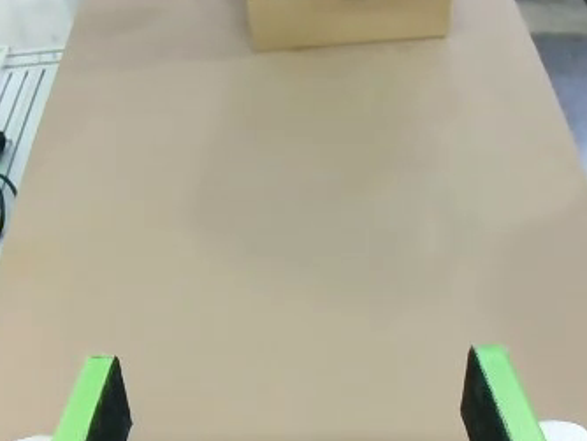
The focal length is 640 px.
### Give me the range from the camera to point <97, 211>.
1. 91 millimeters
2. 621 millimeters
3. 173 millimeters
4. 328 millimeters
2.

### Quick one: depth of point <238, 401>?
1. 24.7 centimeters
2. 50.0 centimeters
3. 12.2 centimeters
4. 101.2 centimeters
2.

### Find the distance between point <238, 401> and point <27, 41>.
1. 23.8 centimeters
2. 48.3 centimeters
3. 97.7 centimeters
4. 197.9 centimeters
4.

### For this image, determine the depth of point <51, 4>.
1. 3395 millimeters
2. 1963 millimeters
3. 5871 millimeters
2.

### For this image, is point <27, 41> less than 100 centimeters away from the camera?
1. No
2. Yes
1.

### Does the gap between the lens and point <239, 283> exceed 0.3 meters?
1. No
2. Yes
2.

